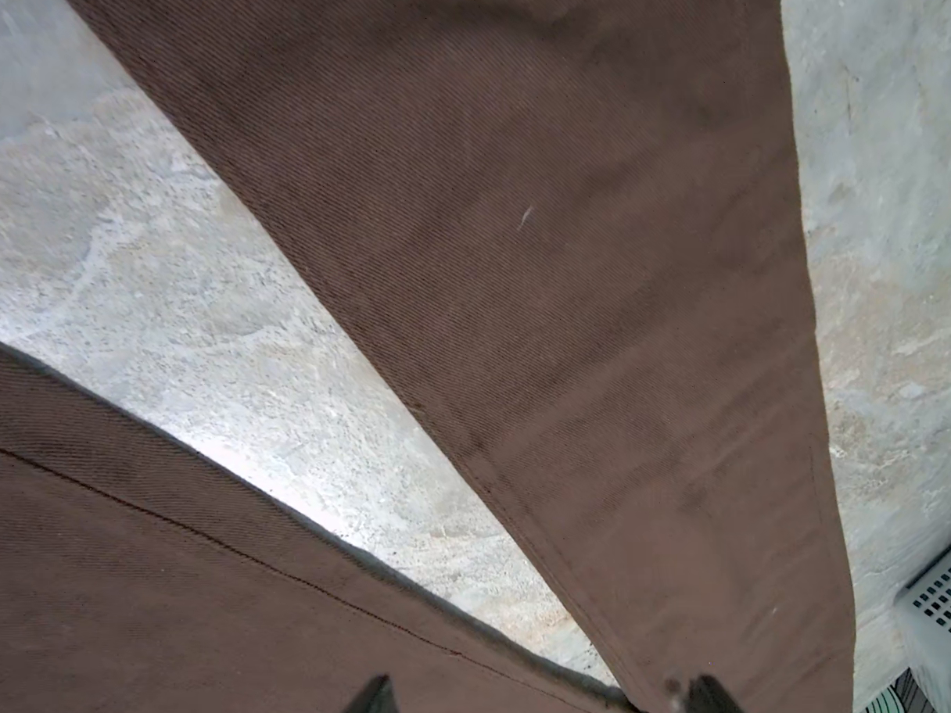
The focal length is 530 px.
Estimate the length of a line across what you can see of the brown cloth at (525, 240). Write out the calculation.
Actual size ≈ 21.9 cm
Edge pixels: (373, 363), (780, 34)
Apparent size = √((780 - 373)² + (363 - 34)²) = 523 px
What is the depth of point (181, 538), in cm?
21.8
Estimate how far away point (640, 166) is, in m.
0.229
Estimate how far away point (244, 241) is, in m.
0.180
